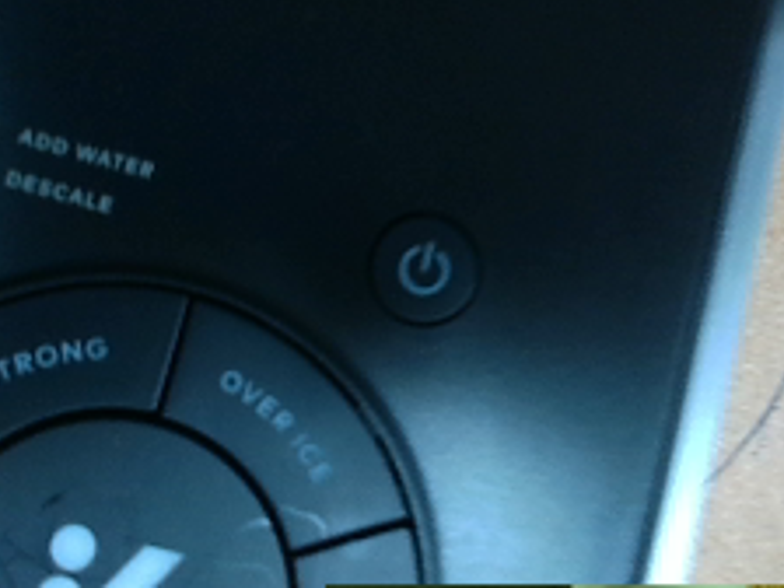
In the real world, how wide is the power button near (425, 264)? I'd put it at 1.1 cm.
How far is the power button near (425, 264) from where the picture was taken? It's about 11.7 cm away.
